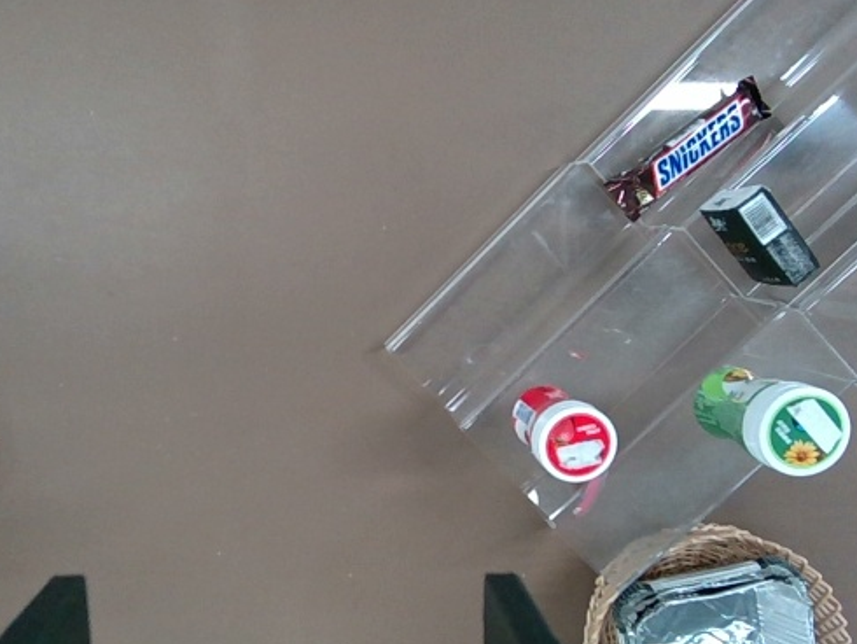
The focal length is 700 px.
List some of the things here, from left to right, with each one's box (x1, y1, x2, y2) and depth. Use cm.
- red and white container: [512, 387, 617, 483]; 41.7 cm
- chocolate bar: [607, 77, 770, 220]; 51.9 cm
- small black box: [700, 186, 819, 287]; 46.2 cm

